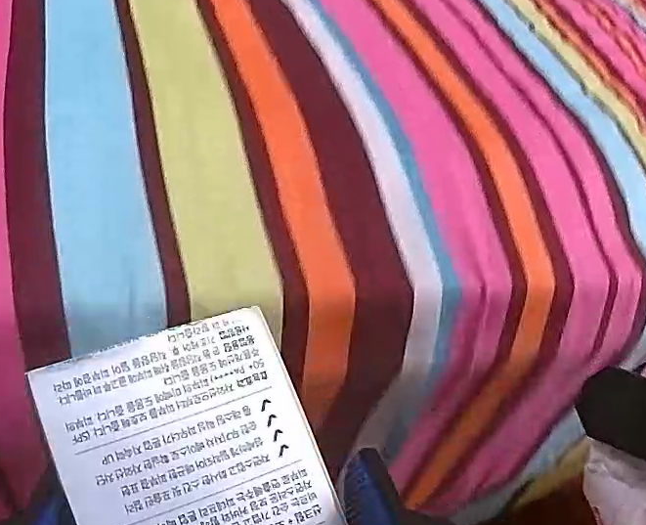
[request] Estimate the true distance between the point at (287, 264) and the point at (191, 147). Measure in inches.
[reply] 2.1 in.
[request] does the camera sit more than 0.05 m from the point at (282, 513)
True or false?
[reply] True.
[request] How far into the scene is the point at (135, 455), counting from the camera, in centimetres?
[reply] 9.5 cm.
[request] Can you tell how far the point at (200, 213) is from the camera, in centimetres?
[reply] 19.1 cm.
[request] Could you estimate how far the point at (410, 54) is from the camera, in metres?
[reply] 0.288 m.
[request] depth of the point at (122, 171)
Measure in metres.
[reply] 0.188 m.
